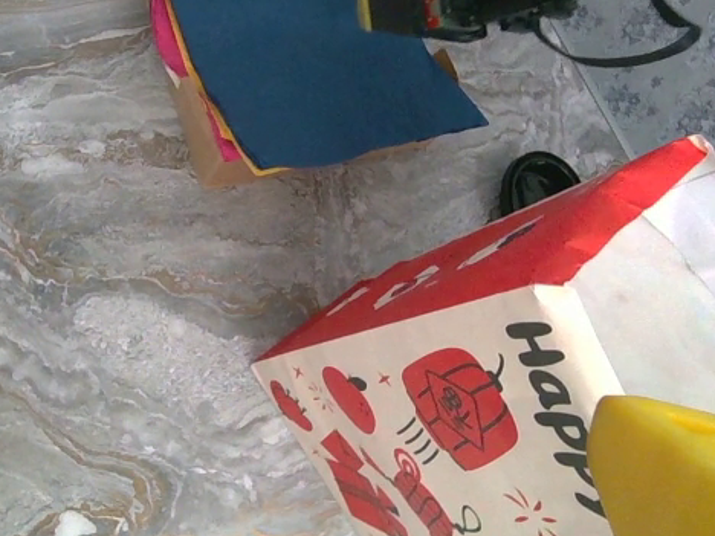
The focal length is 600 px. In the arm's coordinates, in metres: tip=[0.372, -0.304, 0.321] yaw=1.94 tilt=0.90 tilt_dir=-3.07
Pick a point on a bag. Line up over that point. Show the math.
Bag: pixel (468, 376)
Going straight down, the gripper lands at: (106, 453)
Gap right in the picture ≈ 0.101 m
Gap up in the picture ≈ 0.024 m
Picture right, in the arm's axes = (cos(yaw), sin(yaw)) = (cos(1.94), sin(1.94)) = (-0.361, 0.933)
Picture up, in the arm's axes = (-sin(yaw), cos(yaw)) = (-0.933, -0.361)
Move = gap right × picture right + gap up × picture up = 0.101 × (-0.361, 0.933) + 0.024 × (-0.933, -0.361) = (-0.059, 0.086) m
Target = tip + move = (0.372, -0.304) + (-0.059, 0.086) = (0.313, -0.218) m
Distance to move = √((-0.059)² + 0.086²) = 0.104 m
Lined up already (within 0.02 m)? 0.104 ≥ 0.02, so no
